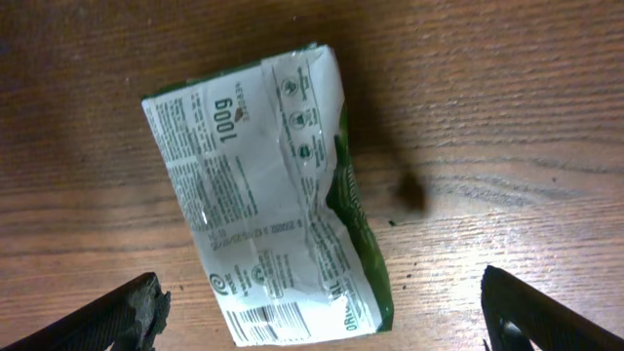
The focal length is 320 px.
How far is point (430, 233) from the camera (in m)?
0.119
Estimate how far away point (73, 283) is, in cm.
13.9
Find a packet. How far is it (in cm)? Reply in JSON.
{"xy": [248, 125], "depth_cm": 8.2}
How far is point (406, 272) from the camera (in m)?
0.124
